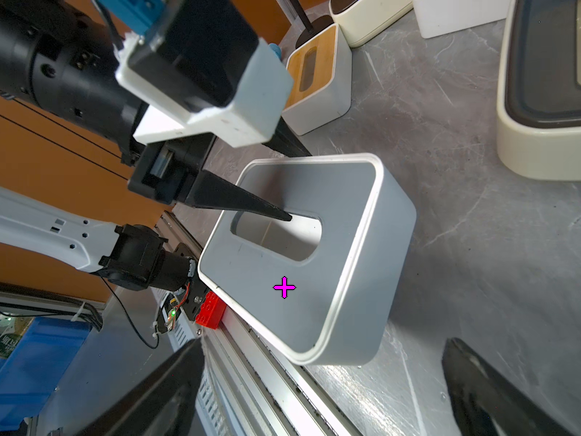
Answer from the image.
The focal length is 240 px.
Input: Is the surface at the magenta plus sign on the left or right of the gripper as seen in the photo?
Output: left
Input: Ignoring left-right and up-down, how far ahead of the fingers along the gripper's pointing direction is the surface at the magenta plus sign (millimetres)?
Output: approx. 63 mm
